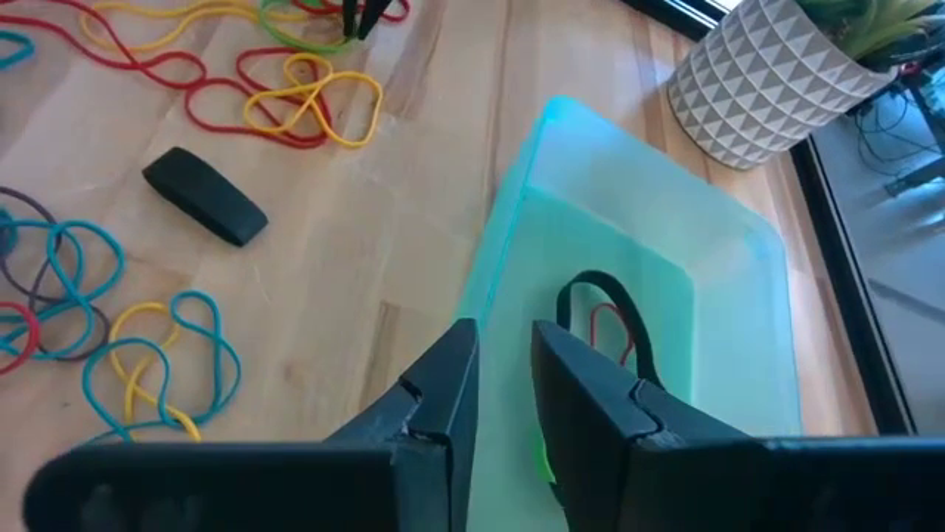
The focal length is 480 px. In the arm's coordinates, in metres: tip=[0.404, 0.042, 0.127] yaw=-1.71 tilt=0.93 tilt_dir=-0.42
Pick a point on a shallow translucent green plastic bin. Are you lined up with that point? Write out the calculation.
Shallow translucent green plastic bin: pixel (598, 209)
Going straight down, the gripper lands at: (386, 441)
Error right in the picture ≈ 0.137 m
Error up in the picture ≈ 0.167 m
Picture right, in the arm's axes = (cos(yaw), sin(yaw)) = (cos(-1.71), sin(-1.71)) = (-0.139, -0.990)
Picture up, in the arm's axes = (-sin(yaw), cos(yaw)) = (0.990, -0.139)
Move = error right × picture right + error up × picture up = 0.137 × (-0.139, -0.990) + 0.167 × (0.990, -0.139) = (0.146, -0.159) m
Target = tip + move = (0.404, 0.042) + (0.146, -0.159) = (0.550, -0.117) m
Distance to move = √(0.146² + (-0.159)²) = 0.216 m
Lined up (within 0.02 m)? 0.216 ≥ 0.02, so no
